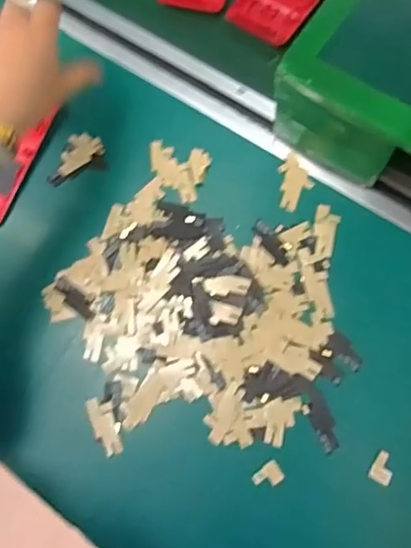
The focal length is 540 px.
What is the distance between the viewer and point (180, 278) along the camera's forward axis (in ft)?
1.383

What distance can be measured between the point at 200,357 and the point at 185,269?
0.065 m

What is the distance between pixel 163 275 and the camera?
42.3 centimetres

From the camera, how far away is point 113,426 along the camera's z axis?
1.347 ft

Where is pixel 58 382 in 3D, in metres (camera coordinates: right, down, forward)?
(-0.106, 0.076, 0.421)

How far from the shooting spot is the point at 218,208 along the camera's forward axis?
16.96 inches

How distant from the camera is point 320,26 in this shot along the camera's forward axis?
34.1 cm

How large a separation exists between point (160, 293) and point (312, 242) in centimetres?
12.3

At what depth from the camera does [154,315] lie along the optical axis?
0.420 metres

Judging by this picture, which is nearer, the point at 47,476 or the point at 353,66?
the point at 353,66

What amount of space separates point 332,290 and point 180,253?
0.392 feet

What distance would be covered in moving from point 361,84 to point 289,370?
0.675ft

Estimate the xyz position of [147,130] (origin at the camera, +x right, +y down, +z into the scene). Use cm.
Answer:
(-5.0, -12.6, 45.8)

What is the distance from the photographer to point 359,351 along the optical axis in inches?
15.96

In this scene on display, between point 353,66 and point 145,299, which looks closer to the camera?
point 353,66

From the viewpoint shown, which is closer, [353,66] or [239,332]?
[353,66]

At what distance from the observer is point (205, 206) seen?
43.2 centimetres

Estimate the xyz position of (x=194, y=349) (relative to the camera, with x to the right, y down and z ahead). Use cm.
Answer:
(-0.7, 5.2, 41.2)

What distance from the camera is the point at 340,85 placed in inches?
12.95

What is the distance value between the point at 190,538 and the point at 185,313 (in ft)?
0.475

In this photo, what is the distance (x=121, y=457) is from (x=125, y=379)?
0.051 meters
